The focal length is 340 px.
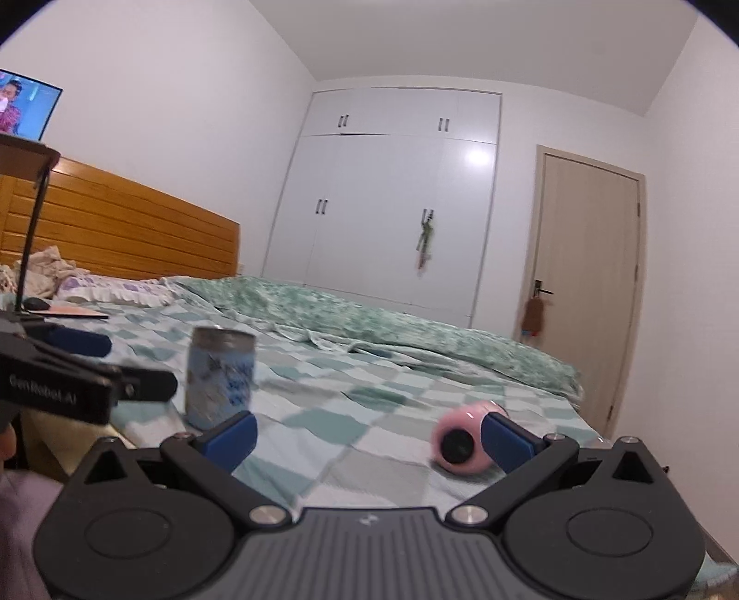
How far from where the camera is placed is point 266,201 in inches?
103.02

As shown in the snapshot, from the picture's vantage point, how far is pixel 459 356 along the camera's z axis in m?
1.128

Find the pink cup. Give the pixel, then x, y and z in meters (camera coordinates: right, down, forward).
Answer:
[464, 439], at (0.108, 0.122, 0.375)

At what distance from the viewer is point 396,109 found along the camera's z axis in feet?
8.125

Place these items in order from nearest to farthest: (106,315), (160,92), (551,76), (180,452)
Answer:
(180,452) → (106,315) → (160,92) → (551,76)

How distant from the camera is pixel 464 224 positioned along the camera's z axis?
2319mm

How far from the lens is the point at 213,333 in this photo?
1.158 ft

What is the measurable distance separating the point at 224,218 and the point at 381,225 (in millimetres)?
1157

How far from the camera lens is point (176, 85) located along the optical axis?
55.97 inches

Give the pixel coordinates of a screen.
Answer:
(26,111)

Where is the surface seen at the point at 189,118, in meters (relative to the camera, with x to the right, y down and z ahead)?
(-1.147, -1.363, 1.633)

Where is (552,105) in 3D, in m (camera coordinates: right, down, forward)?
(1.496, -1.882, 2.072)

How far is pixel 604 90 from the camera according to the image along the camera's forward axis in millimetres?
1776

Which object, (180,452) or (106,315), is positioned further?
(106,315)

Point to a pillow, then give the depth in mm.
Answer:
(116, 289), 1064 mm

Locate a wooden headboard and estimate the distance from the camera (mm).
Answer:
(125,231), 1395 mm

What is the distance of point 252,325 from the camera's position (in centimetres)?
123.0

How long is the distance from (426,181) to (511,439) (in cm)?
261.3

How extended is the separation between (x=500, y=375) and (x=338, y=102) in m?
2.849

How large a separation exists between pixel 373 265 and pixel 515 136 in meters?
1.549
